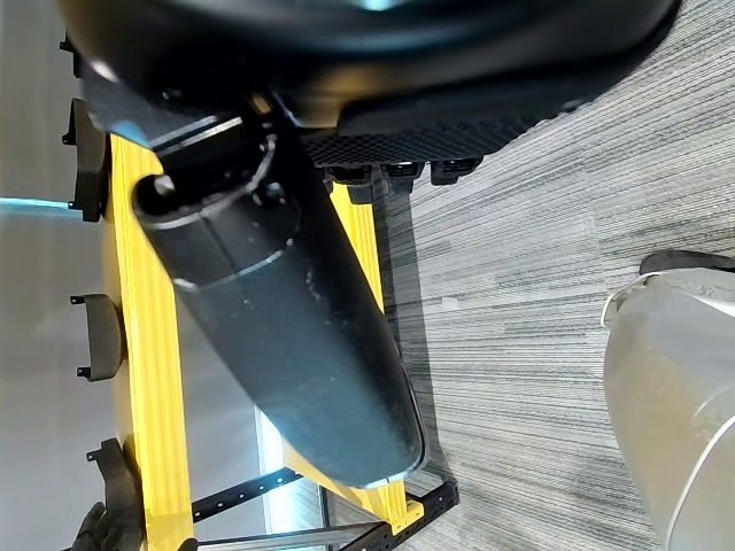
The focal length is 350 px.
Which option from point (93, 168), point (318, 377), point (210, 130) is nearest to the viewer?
point (210, 130)

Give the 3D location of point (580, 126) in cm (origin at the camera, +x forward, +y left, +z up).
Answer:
(59.3, -36.9, 27.3)

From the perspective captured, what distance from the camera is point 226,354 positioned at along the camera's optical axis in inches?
2.75

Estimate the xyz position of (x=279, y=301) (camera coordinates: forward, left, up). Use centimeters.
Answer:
(6.5, 1.6, -0.3)

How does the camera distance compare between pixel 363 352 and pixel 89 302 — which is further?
pixel 89 302

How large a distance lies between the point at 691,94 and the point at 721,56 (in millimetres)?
54

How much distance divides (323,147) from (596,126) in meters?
0.682

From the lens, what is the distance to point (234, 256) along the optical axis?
5.8cm

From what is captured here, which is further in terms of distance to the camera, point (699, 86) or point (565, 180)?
point (565, 180)

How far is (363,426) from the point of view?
0.290 feet

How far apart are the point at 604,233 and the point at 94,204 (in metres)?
0.850

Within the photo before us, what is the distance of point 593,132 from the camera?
0.579 meters

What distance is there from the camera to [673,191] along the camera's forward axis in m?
0.500

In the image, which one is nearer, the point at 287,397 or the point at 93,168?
the point at 287,397

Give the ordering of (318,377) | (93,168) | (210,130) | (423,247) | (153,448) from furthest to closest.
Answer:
(423,247) → (93,168) → (153,448) → (318,377) → (210,130)

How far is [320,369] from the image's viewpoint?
75mm

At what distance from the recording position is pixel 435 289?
833 mm

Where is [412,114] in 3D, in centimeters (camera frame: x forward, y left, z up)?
(5.6, -0.8, 2.8)

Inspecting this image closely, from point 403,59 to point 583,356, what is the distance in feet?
2.225

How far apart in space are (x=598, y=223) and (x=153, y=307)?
2.304ft

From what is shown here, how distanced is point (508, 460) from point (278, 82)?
0.815 meters

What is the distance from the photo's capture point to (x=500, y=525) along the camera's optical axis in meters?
0.714

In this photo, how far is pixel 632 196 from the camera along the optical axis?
21.15 inches
